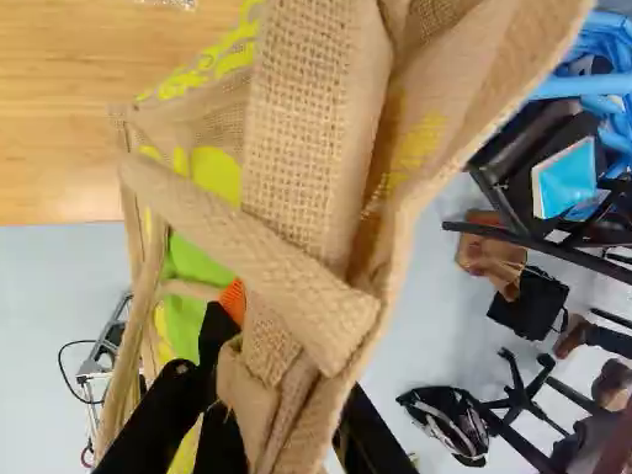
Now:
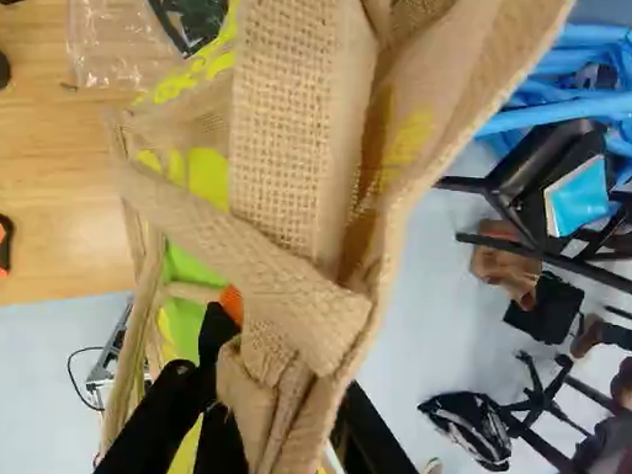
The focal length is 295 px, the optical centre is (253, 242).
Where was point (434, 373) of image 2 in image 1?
[414, 365]
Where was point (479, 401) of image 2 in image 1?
[459, 397]
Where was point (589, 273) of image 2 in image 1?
[574, 259]
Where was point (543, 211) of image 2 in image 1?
[530, 191]
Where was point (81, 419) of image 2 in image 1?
[47, 392]
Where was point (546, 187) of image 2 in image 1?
[534, 166]
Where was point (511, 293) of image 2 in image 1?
[496, 285]
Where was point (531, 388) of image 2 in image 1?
[512, 386]
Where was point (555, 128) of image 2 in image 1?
[546, 106]
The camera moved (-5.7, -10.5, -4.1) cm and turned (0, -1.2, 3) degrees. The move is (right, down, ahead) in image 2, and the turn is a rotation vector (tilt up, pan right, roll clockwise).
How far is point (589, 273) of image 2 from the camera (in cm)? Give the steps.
Match in image 1: (574, 259)
Lens distortion: too large to triangulate
Depth by eye ≈ 93.1 cm
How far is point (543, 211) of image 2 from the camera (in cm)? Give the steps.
Match in image 1: (530, 191)
Lens distortion: too large to triangulate
Depth by eye ≈ 93.1 cm
